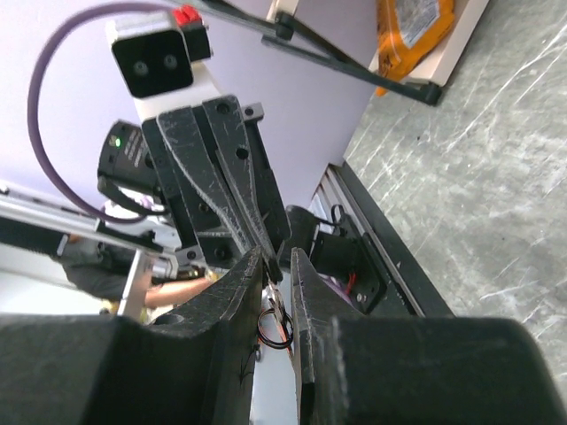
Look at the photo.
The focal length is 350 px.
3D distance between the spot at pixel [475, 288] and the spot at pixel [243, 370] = 28 centimeters
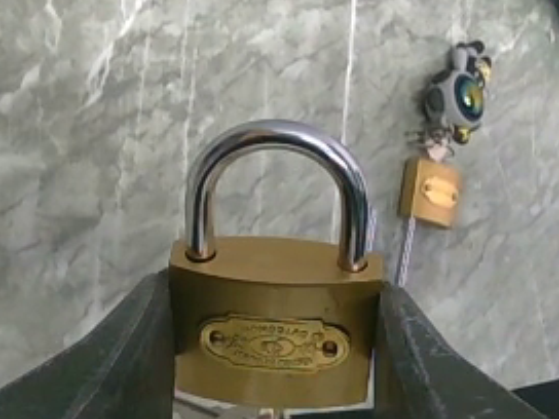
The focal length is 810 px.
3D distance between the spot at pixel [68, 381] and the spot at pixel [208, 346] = 5 centimeters
